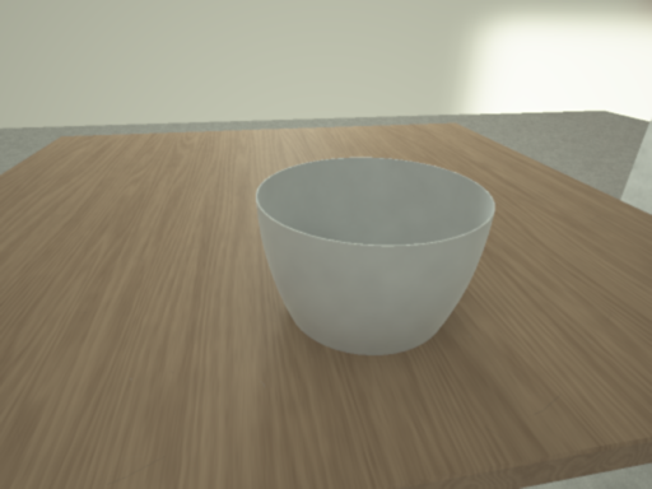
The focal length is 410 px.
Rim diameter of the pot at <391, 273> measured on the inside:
19.4 cm
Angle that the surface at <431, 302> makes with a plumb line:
11°
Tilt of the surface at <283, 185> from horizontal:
87°
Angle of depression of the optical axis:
29°
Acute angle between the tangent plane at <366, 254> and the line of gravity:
1°
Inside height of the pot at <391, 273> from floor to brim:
11.1 cm
